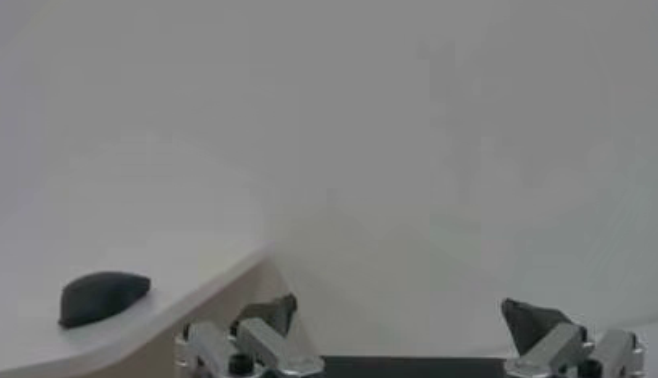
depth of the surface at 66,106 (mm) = 704
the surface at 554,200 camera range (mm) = 625
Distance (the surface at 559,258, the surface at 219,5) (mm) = 519
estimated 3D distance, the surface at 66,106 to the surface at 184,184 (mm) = 177
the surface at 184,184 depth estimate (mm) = 702
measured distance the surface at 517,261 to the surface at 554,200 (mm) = 89
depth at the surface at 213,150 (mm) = 686
